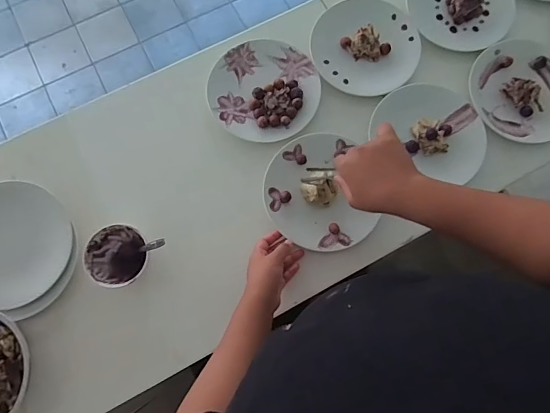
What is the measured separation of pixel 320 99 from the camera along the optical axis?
2.392ft

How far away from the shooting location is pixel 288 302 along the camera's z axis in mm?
665

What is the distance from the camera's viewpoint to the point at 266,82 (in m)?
0.757

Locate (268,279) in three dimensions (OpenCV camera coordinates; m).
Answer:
(-0.008, 0.105, 0.577)

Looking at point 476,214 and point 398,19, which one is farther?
point 398,19

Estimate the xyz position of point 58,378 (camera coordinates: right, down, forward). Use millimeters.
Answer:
(-350, 279, 680)

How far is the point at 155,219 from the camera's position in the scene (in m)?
0.785

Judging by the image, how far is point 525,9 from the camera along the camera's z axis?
77.3 centimetres

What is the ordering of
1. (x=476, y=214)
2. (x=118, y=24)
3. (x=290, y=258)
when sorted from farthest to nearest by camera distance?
(x=118, y=24)
(x=290, y=258)
(x=476, y=214)

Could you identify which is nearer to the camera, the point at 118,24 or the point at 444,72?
the point at 444,72

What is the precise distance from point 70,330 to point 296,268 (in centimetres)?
38.8

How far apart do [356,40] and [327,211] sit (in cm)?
33.8

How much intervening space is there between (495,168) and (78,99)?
161.0cm

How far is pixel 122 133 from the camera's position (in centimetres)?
75.7

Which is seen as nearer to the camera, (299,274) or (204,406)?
(204,406)

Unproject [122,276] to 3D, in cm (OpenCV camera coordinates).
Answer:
(-24.9, 11.5, 67.8)

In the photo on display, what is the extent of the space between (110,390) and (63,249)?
0.244 meters

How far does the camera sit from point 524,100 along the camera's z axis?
0.716m

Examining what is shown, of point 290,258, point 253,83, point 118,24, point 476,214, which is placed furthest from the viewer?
point 118,24

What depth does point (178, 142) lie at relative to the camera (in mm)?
804

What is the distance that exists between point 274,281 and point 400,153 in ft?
0.839

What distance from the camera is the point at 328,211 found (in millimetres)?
688

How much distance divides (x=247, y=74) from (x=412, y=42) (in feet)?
1.068
